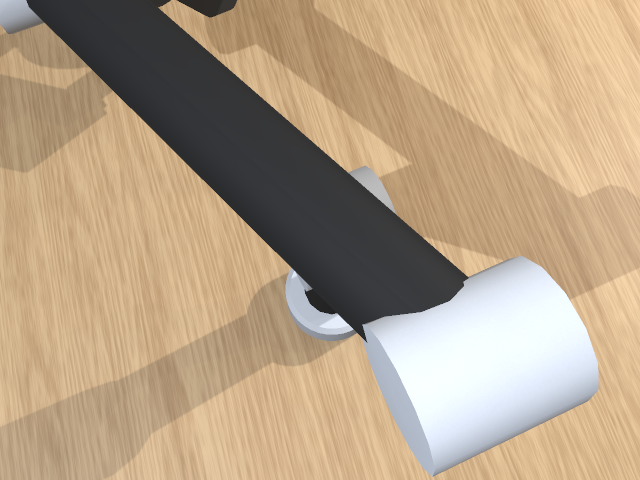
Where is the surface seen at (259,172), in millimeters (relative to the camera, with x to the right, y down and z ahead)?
(-23, -26, 252)

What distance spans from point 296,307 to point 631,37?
0.434m

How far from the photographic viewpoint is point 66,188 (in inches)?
23.17

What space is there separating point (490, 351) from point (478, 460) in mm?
342

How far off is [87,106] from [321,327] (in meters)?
0.314

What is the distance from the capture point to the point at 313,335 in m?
0.532

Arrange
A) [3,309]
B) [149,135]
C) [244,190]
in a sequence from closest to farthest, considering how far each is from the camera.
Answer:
[244,190]
[3,309]
[149,135]

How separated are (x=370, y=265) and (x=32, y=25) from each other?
0.240 meters

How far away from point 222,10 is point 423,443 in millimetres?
386

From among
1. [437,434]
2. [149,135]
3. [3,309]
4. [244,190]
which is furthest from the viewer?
[149,135]

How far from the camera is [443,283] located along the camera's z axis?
22.6cm

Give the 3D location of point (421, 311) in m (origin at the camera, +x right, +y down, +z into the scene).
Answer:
(0.035, 0.024, 0.221)

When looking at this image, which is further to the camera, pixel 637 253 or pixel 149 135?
pixel 149 135

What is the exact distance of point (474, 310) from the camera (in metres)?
0.214

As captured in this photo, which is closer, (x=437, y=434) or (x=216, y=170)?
(x=437, y=434)

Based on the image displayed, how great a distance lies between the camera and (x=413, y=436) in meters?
0.225

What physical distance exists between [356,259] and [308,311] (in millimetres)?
288

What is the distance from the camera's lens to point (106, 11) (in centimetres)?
29.4

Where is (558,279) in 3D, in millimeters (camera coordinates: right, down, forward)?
(206, 34, 560)

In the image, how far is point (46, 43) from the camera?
64.0 cm

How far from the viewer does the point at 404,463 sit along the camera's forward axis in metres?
0.510

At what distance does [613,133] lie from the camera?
1.994ft

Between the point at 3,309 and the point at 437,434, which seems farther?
the point at 3,309
